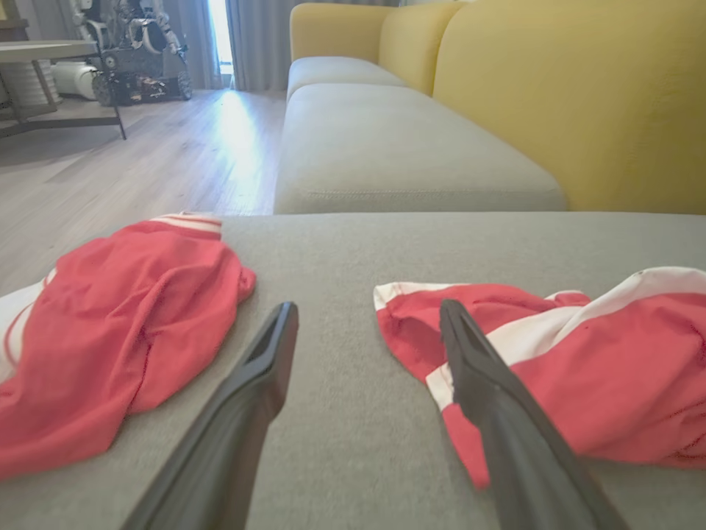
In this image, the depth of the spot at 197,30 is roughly 3143 millimetres.
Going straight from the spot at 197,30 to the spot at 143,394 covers 3792 millimetres.
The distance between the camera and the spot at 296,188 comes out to 643 millimetres.
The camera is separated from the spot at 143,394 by 213 millimetres.
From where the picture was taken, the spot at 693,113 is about 557 millimetres away.
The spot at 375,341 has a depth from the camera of 263 millimetres.
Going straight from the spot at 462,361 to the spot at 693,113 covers 765 millimetres.
